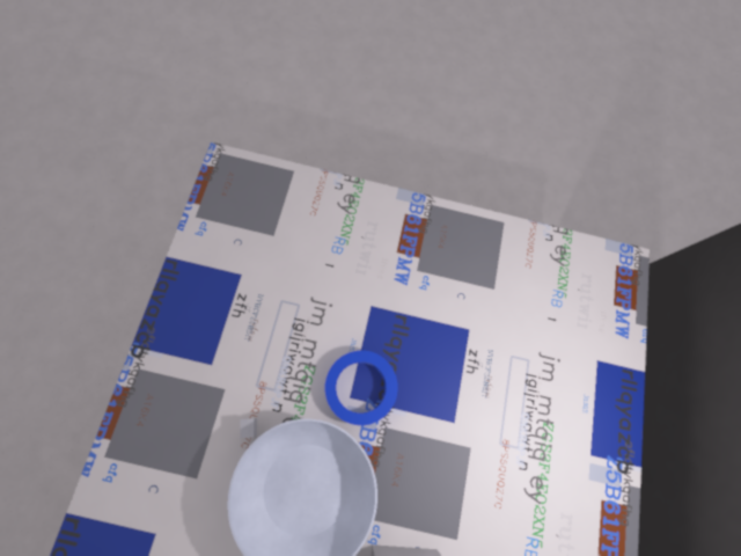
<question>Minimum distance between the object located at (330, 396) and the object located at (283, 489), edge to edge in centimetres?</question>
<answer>1.7 centimeters.</answer>
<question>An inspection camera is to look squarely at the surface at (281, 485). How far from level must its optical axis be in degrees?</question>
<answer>90 deg.</answer>
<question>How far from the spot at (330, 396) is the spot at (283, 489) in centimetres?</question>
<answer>14.6 centimeters.</answer>
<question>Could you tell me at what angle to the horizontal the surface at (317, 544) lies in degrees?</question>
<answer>38 deg.</answer>
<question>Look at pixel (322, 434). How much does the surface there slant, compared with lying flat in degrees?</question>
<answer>44 deg.</answer>
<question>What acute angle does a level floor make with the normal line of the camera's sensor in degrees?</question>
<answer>73 deg.</answer>
